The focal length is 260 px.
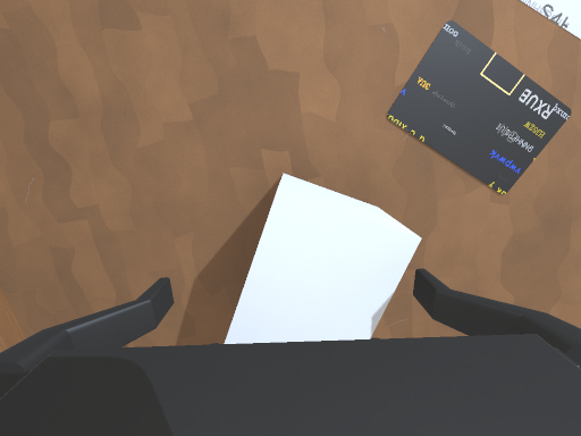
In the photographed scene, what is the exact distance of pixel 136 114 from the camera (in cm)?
14.6

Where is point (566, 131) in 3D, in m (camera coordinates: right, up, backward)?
(0.153, 0.048, -0.146)

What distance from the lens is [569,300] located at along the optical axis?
17.3 centimetres

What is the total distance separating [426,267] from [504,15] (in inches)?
5.49

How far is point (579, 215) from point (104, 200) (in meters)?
0.286

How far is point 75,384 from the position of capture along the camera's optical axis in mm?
45

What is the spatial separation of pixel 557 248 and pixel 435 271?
75 millimetres

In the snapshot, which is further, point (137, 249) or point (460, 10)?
point (137, 249)

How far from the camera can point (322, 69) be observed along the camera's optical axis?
5.50 inches

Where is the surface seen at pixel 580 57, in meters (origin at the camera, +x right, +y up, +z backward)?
(0.150, 0.083, -0.137)

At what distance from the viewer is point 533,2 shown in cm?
13.1

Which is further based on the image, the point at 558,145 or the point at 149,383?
the point at 558,145

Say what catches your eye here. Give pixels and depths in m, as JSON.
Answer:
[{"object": "block", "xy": [320, 268], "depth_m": 0.108}, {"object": "card", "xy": [478, 109], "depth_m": 0.143}]

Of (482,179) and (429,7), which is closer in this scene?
(429,7)

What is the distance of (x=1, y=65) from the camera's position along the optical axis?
0.141m

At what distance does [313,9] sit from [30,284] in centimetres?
24.0

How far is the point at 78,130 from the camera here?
149mm

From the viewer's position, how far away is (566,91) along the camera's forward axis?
0.463ft
